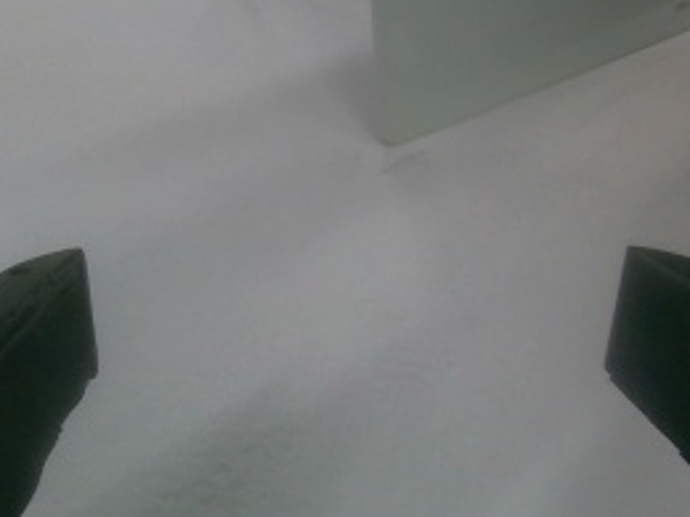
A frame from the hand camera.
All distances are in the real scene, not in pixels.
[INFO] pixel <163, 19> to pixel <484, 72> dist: 137mm.
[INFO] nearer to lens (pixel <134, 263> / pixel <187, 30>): Pixel <134, 263>.
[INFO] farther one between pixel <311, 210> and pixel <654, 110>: Pixel <654, 110>.
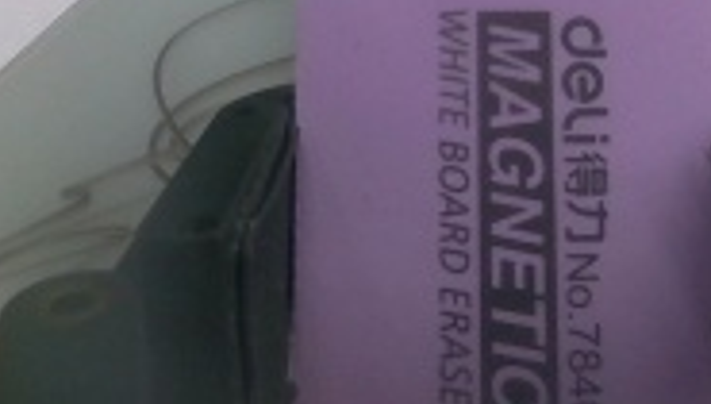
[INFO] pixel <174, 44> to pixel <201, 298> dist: 98mm.
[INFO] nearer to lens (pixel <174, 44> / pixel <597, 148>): Pixel <597, 148>.
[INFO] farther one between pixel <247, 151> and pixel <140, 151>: Pixel <140, 151>.
